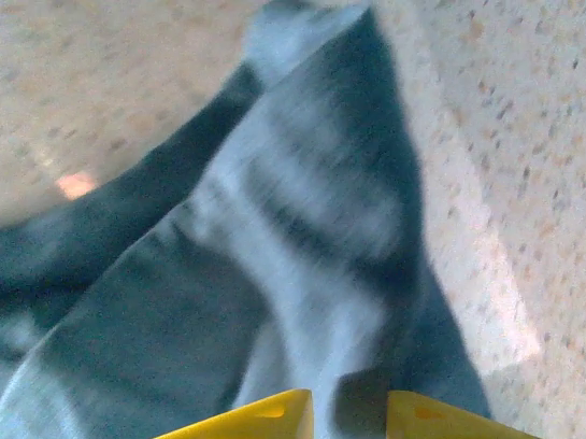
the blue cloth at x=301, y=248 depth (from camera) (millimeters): 113
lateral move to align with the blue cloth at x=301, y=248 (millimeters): left: 13
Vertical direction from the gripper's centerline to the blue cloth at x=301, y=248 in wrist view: up
